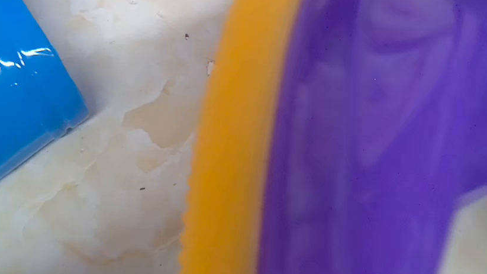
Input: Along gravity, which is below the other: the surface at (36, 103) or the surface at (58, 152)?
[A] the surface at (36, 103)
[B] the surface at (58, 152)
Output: B
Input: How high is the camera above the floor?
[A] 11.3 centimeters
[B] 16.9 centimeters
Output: B
